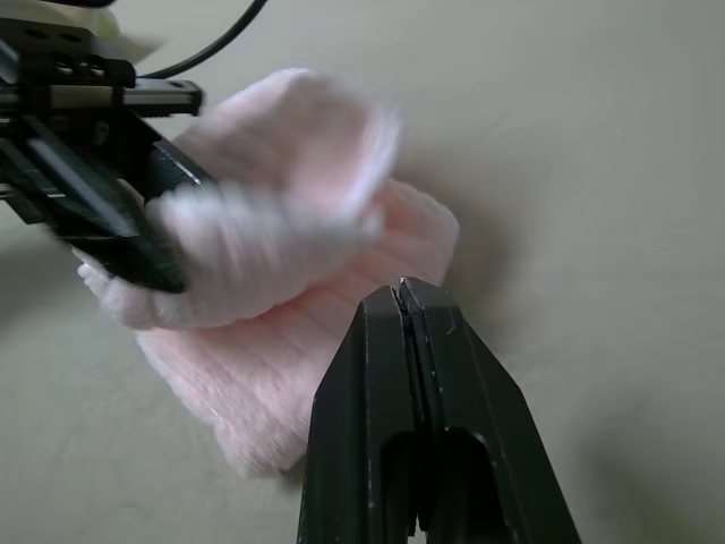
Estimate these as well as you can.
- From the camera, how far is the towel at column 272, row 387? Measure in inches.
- 5.6 inches
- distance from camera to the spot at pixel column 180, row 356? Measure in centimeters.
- 15.3 centimeters
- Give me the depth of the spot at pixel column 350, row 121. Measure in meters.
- 0.182 meters
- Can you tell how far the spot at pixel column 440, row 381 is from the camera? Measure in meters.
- 0.063 meters
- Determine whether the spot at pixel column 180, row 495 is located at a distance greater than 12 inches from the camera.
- no
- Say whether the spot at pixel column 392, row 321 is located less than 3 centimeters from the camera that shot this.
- no
